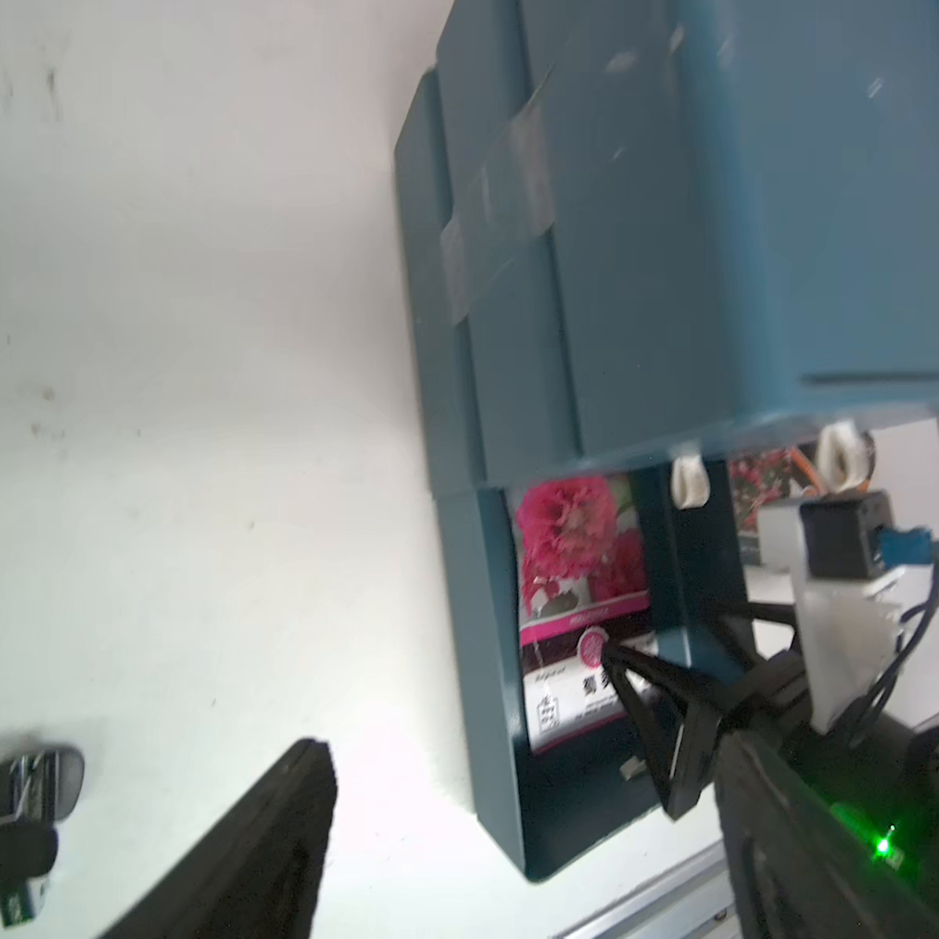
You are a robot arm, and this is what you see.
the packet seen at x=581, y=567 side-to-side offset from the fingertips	right by 3.4cm
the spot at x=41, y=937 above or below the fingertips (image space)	below
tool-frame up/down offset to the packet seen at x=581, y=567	down by 13.4cm
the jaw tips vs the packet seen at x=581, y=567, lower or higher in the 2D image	lower
